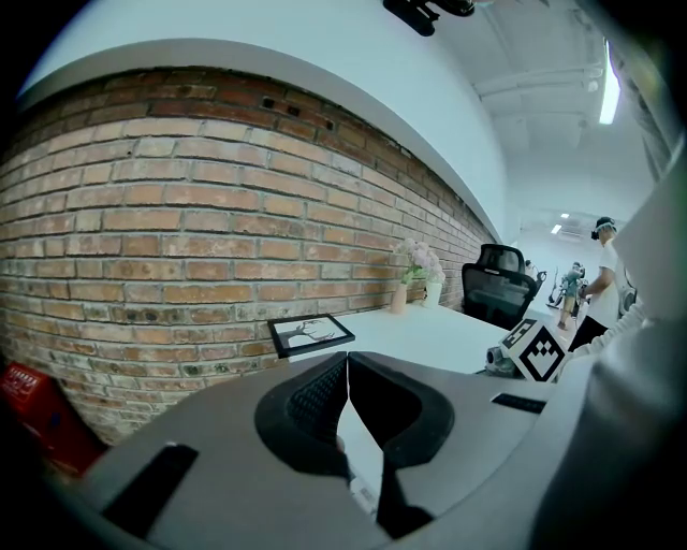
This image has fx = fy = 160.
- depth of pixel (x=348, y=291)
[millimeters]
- 561 mm
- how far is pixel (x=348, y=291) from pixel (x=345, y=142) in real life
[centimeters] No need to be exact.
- 50 cm
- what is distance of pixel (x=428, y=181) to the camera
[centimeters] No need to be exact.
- 71 cm
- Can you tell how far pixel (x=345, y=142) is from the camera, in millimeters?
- 437 mm
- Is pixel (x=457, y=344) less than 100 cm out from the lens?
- yep
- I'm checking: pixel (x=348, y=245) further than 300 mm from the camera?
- yep
